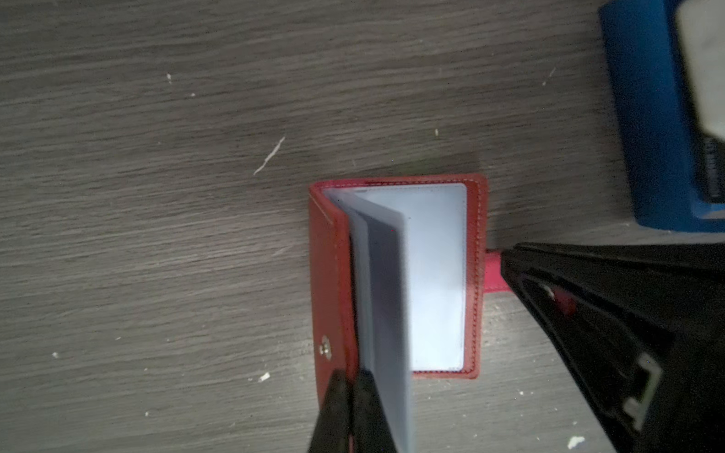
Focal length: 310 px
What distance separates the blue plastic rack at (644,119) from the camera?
roughly 5.9in

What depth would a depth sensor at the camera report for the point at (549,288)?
roughly 5.5in

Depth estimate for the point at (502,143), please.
roughly 6.2in

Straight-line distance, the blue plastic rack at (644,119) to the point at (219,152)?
roughly 7.9in

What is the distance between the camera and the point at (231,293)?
roughly 6.3in

